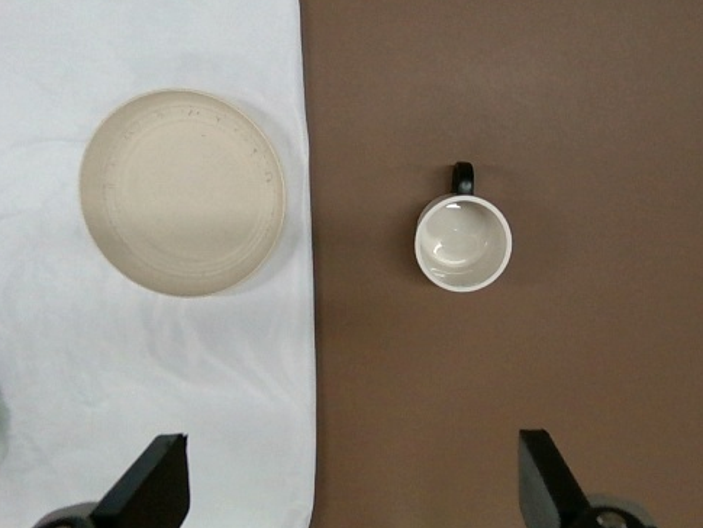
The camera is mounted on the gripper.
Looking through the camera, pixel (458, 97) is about 59.5 centimetres away.
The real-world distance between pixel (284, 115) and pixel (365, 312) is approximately 24.0 centimetres.
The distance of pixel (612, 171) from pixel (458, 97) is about 18.9 centimetres.
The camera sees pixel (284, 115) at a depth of 60.7 centimetres.
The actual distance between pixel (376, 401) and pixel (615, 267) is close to 31.9 centimetres.
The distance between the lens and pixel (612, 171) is 59.6 centimetres.
